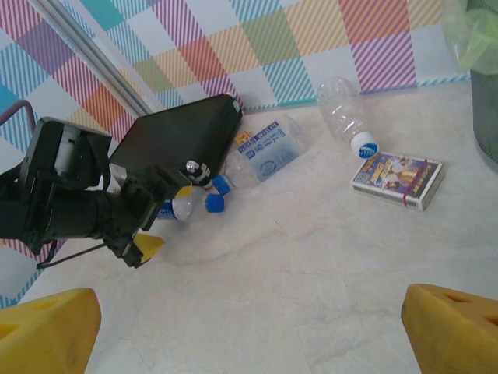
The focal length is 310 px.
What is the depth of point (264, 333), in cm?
33.7
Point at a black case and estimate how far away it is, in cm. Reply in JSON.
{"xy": [196, 132], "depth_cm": 56.5}
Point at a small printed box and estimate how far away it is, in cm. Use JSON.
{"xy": [405, 181], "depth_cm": 35.2}
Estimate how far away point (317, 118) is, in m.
0.536
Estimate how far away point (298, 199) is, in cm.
43.7
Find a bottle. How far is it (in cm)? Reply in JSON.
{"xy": [348, 117], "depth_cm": 41.0}
